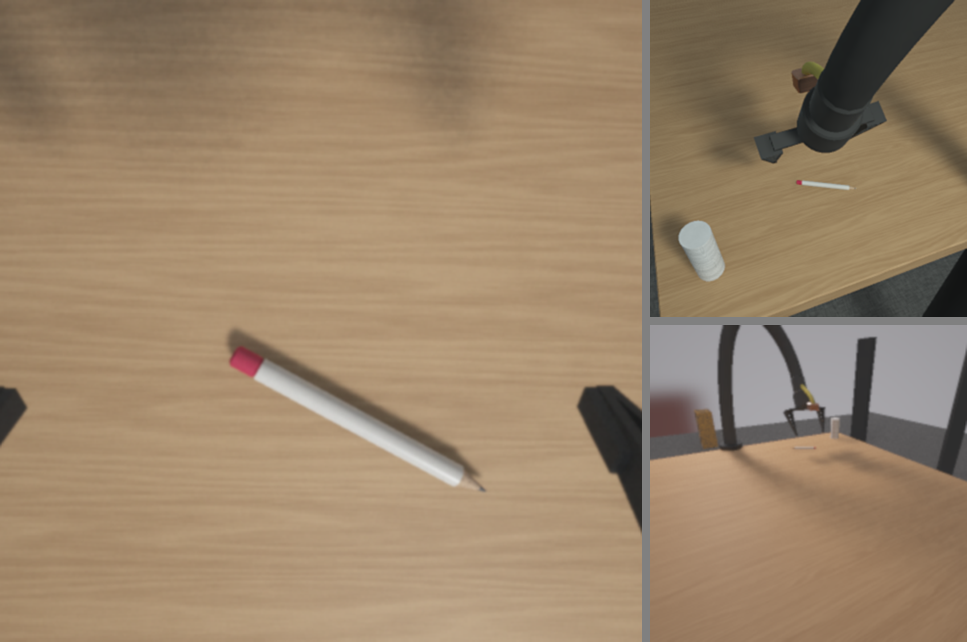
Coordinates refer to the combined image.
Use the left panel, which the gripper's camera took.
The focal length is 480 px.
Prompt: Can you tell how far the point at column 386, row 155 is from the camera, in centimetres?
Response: Approx. 14.7 cm

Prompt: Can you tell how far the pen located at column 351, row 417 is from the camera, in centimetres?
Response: Approx. 15.2 cm

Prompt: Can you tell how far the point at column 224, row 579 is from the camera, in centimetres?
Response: Approx. 17.0 cm

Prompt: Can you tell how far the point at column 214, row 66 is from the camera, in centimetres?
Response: Approx. 14.6 cm

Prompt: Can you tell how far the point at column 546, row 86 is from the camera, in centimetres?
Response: Approx. 14.2 cm

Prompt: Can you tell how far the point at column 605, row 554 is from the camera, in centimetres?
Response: Approx. 16.3 cm

